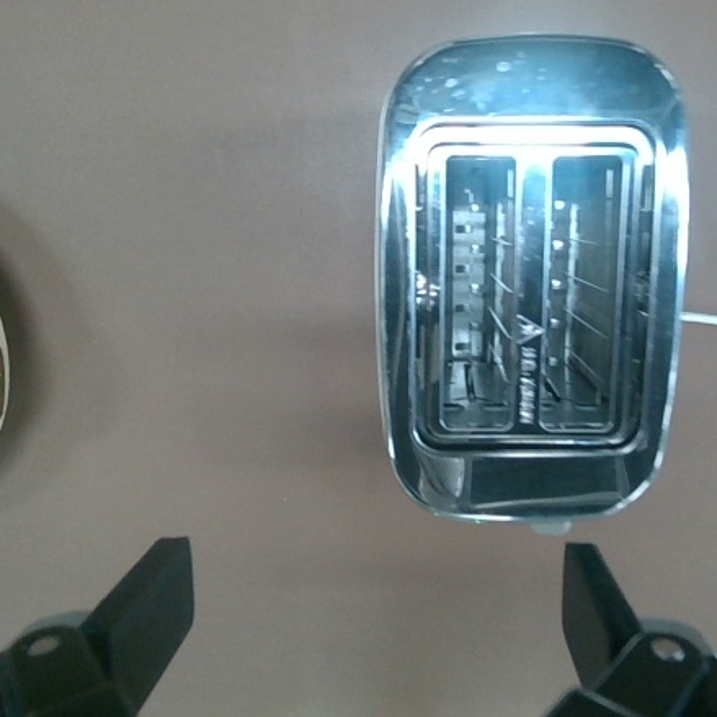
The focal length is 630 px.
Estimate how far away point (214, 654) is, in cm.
56.2
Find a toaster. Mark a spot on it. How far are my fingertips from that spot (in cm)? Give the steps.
Where the fingertips would meet: at (383, 557), depth ≈ 16.4 cm
Toaster: at (528, 97), depth ≈ 30.2 cm
Ahead = object depth - fingertip depth = 30.2 - 16.4 = 13.8 cm
Right of the fingertips ≈ 6.0 cm
Down from the fingertips ≈ -17.0 cm
Distance = √(ahead² + right² + down²) = √(13.8² + 6.0² + (-17.0)²) = 22.7 cm
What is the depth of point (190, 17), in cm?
46.9
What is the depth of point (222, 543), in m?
0.543
